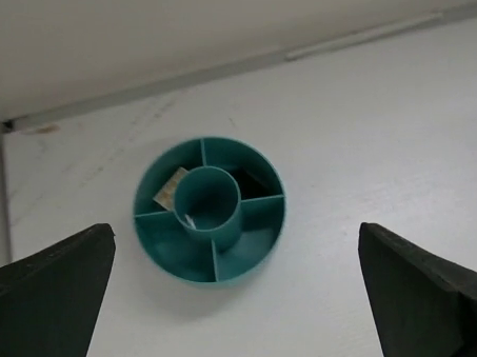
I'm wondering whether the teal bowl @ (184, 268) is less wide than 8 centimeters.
No

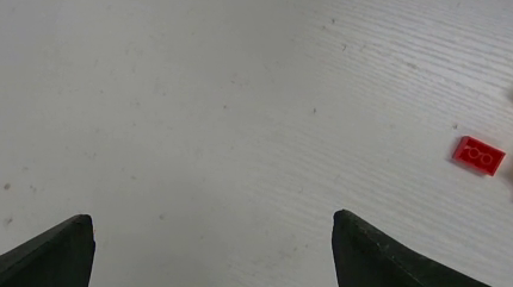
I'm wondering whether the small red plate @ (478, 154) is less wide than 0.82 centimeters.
No

